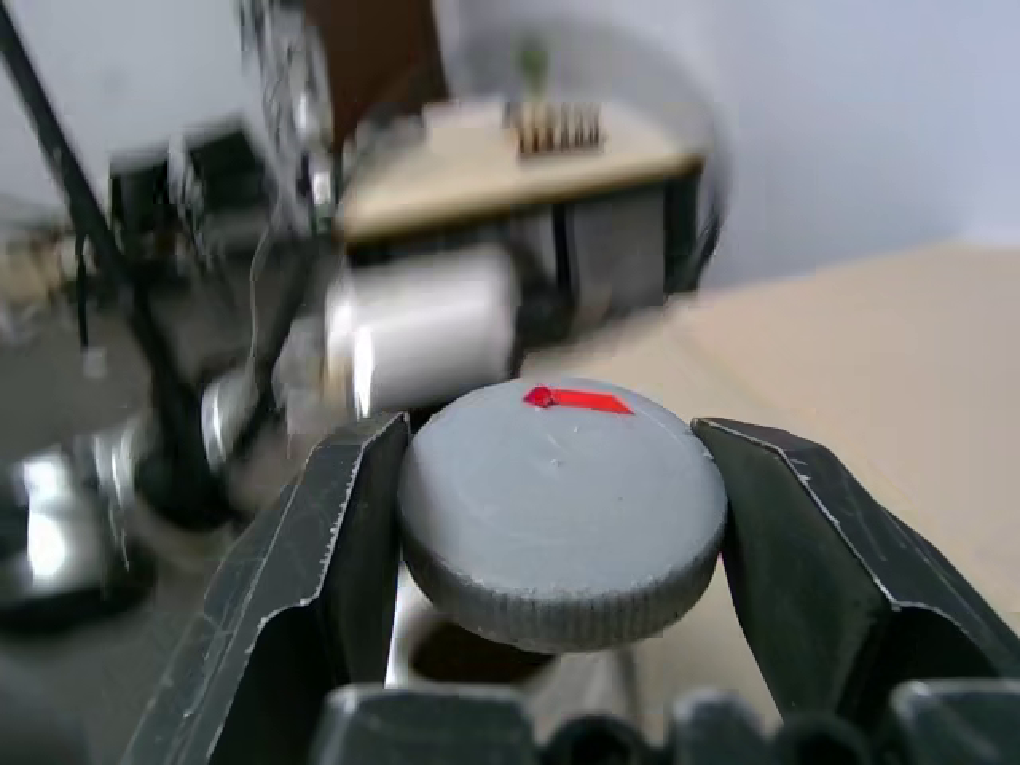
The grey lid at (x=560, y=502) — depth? From where the picture was taken, the grey lid at (x=560, y=502) is about 8.6 centimetres away.
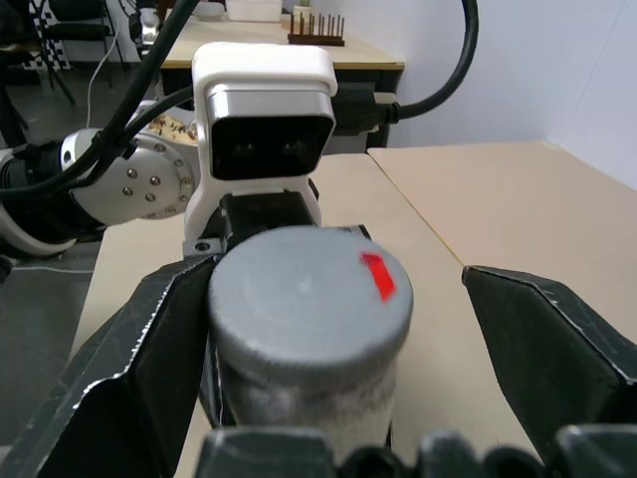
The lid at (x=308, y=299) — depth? From where the picture was taken, the lid at (x=308, y=299) is about 8.5 centimetres away.
